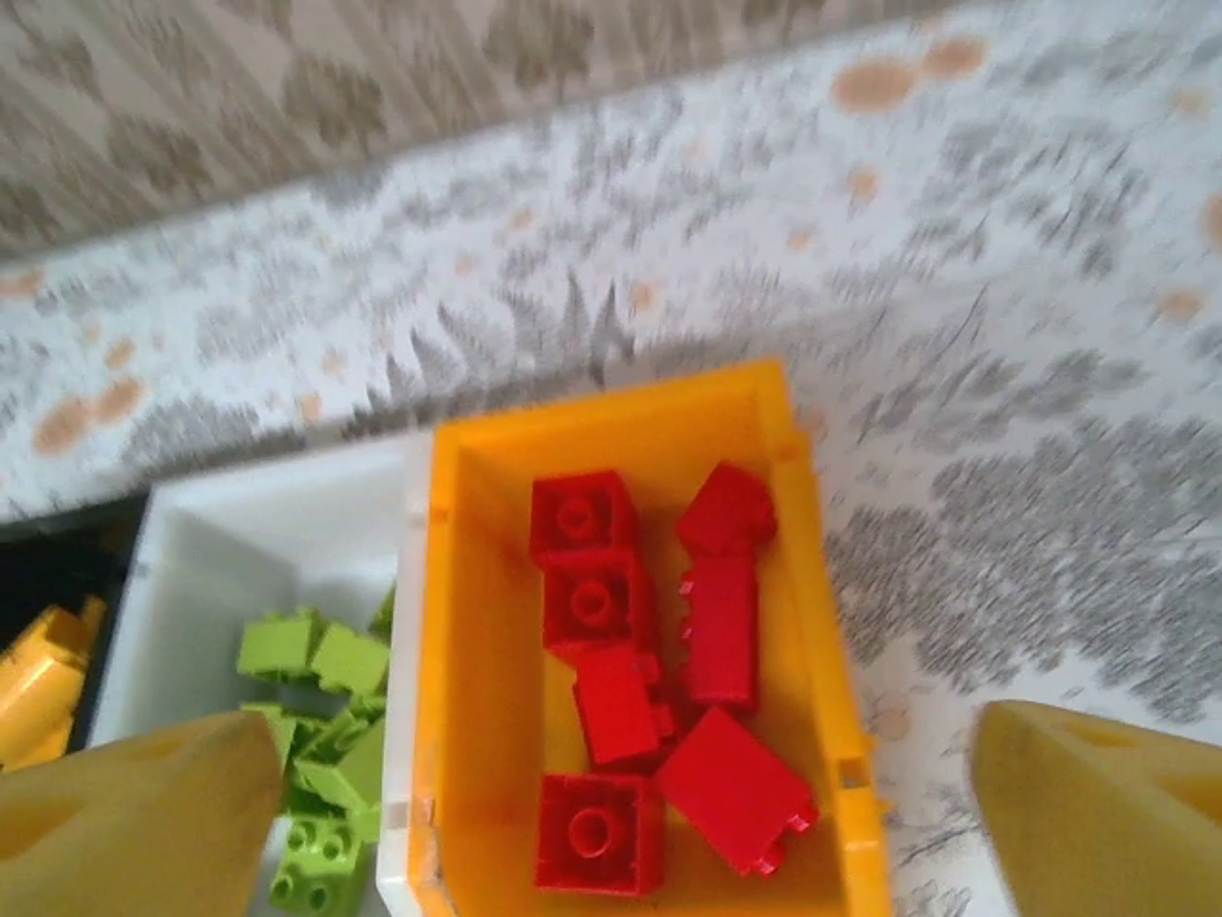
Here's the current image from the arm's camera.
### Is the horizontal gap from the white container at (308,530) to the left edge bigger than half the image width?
no

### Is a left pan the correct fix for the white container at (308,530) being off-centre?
yes

